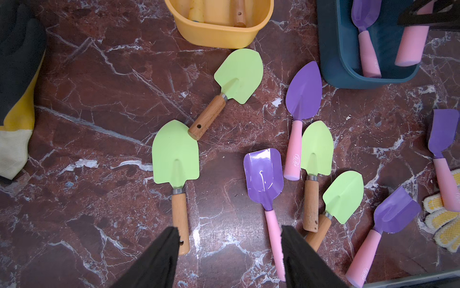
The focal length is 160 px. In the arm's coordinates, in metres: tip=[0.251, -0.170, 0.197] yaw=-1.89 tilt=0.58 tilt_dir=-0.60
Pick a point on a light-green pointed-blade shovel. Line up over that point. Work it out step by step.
Light-green pointed-blade shovel: pixel (175, 148)
Spot straight below the gripper: (209, 184)
Gap right in the picture ≈ -0.058 m
Gap up in the picture ≈ 0.058 m
Picture right, in the arm's axes = (cos(yaw), sin(yaw)) = (cos(-1.89), sin(-1.89)) = (-0.314, -0.949)
Picture up, in the arm's axes = (-sin(yaw), cos(yaw)) = (0.949, -0.314)
Move = gap right × picture right + gap up × picture up = -0.058 × (-0.314, -0.949) + 0.058 × (0.949, -0.314) = (0.073, 0.037) m
Target = tip + move = (0.251, -0.170) + (0.073, 0.037) = (0.324, -0.133) m
Length of the move = √(0.073² + 0.037²) = 0.082 m
Already lined up (within 0.02 m)? 0.082 ≥ 0.02, so no
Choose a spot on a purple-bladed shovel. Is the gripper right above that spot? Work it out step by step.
Purple-bladed shovel: pixel (304, 95)
Spot straight below the gripper: (209, 184)
Gap right in the picture ≈ 0.181 m
Gap up in the picture ≈ 0.157 m
Picture right, in the arm's axes = (cos(yaw), sin(yaw)) = (cos(-1.89), sin(-1.89)) = (-0.314, -0.949)
Picture up, in the arm's axes = (-sin(yaw), cos(yaw)) = (0.949, -0.314)
Move = gap right × picture right + gap up × picture up = 0.181 × (-0.314, -0.949) + 0.157 × (0.949, -0.314) = (0.092, -0.221) m
Target = tip + move = (0.251, -0.170) + (0.092, -0.221) = (0.343, -0.391) m
Length of the move = √(0.092² + (-0.221)²) = 0.239 m
Lined up (within 0.02 m)? 0.239 ≥ 0.02, so no
